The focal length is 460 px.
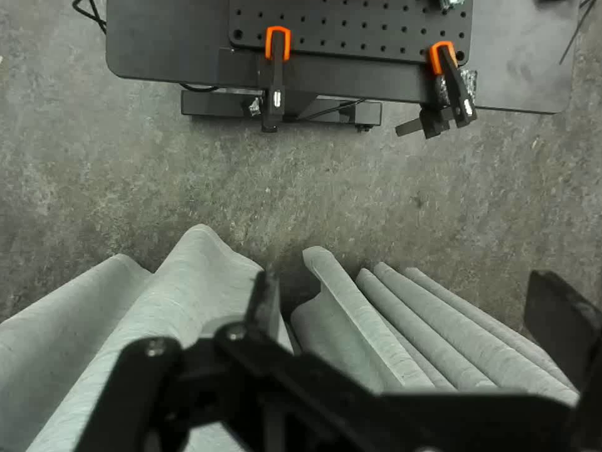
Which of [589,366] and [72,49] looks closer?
[589,366]

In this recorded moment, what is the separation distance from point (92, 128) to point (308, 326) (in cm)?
92.6

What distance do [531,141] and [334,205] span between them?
31.88 inches

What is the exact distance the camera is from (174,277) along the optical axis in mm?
862

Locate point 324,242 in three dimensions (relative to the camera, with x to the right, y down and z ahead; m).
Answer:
(0.084, 0.057, 1.632)

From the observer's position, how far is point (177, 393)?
0.107 meters

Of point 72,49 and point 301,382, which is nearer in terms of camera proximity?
point 301,382

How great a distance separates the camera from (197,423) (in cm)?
11.6

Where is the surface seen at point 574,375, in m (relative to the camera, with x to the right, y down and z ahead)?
(0.078, 0.042, 0.129)

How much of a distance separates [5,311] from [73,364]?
0.923 m

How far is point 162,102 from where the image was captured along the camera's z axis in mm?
1500

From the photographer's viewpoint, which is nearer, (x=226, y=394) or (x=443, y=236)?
(x=226, y=394)

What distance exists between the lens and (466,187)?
1699 mm

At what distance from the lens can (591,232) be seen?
1849 mm

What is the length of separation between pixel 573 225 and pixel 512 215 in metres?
0.291

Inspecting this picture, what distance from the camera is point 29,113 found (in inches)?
57.42

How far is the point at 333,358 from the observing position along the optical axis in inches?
42.51
